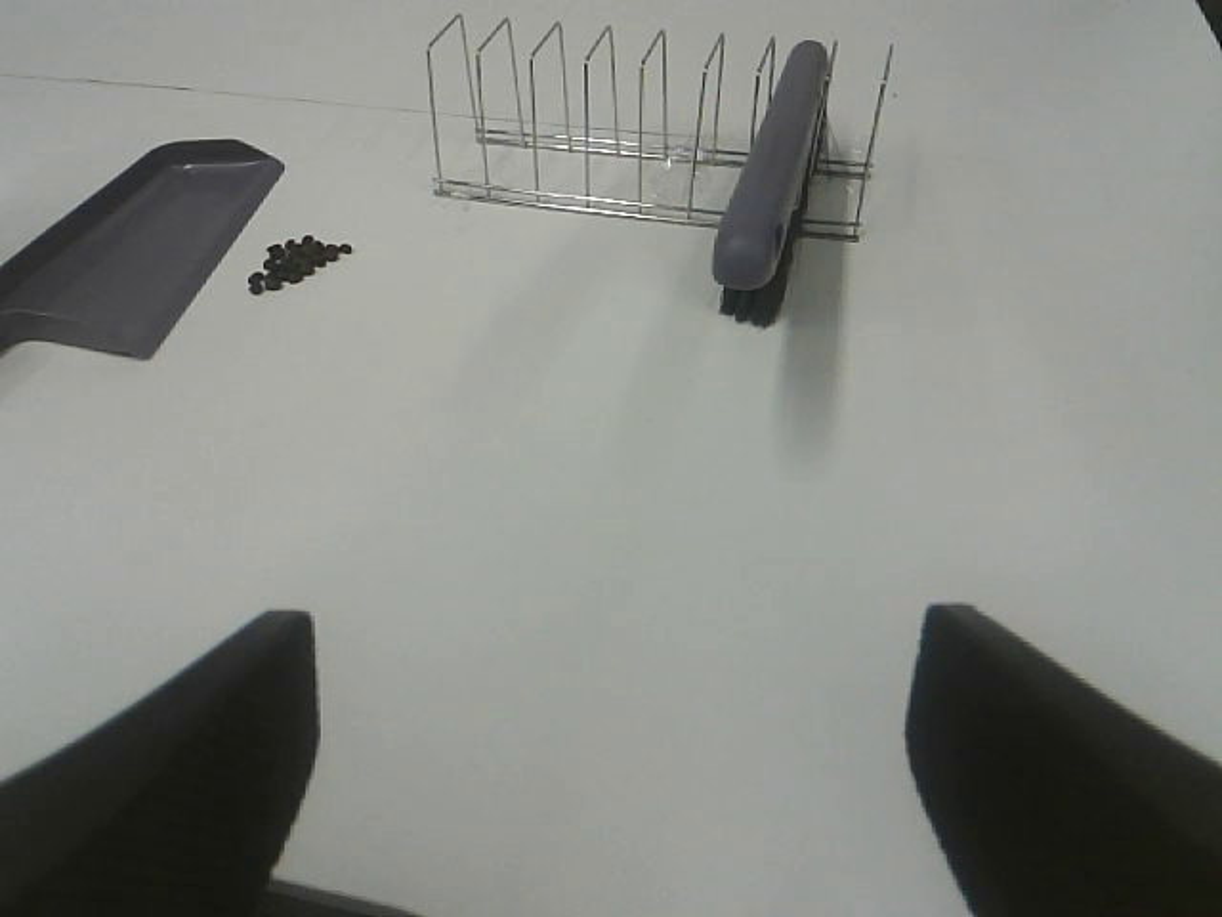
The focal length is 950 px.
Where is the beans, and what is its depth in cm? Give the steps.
Pixel: (298, 264)
Endpoints: (248, 278), (339, 244)
Size in pixels = √((339 - 248)² + (278 - 244)²) = 97 px
Real size ≈ 6.1 cm
Distance from the camera = focal length · real size / size in pixels = 950 · 6.1 / 97 = 59.7 cm
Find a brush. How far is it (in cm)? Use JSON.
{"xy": [774, 182], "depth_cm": 47.7}
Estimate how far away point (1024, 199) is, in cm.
66.5
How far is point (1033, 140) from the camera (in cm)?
72.0
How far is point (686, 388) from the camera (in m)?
0.533
